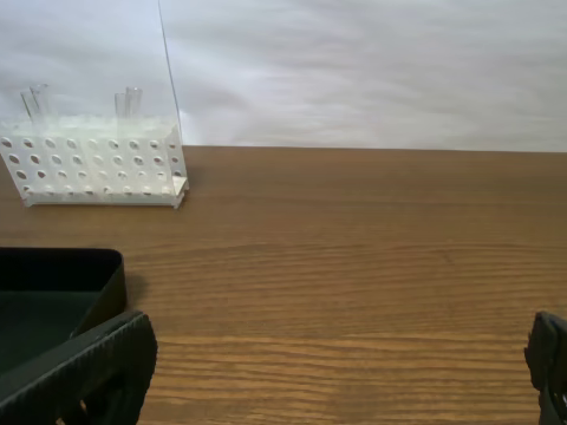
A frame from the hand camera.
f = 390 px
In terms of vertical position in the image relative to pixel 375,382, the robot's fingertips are further up.
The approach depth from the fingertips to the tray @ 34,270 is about 18.2 cm.
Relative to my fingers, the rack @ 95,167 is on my left.
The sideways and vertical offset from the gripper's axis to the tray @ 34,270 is 25.7 cm left and 11.8 cm down.
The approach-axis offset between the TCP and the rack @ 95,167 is 32.8 cm.
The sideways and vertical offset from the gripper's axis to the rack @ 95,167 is 28.1 cm left and 8.2 cm down.
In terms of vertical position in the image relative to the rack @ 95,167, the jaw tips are further down.
